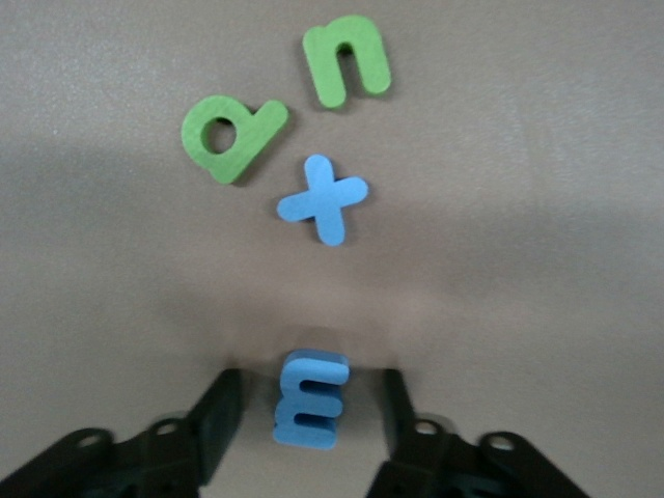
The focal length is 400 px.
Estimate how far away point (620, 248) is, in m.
0.139
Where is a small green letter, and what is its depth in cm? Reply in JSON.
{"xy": [256, 129], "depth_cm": 12.4}
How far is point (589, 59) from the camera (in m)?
0.126
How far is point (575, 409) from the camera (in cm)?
15.2
